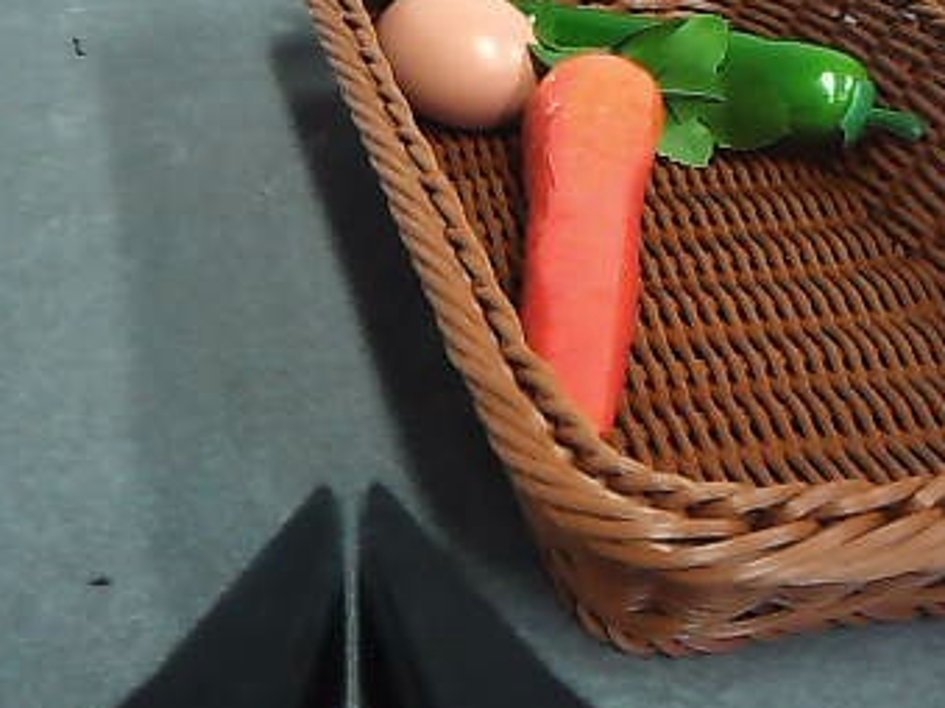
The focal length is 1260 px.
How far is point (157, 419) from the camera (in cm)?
30.6
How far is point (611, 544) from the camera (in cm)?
20.4
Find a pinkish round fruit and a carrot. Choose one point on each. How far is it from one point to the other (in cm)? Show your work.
Pinkish round fruit: at (458, 54), depth ≈ 39.2 cm
Carrot: at (584, 246), depth ≈ 30.6 cm
Gap across the image ≈ 6.2 cm
Depth gap = 39.2 - 30.6 = 8.6 cm
Total distance = √(gap across the image² + depth gap²) = √(6.2² + 8.6²) = 10.6 cm
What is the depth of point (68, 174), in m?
0.40
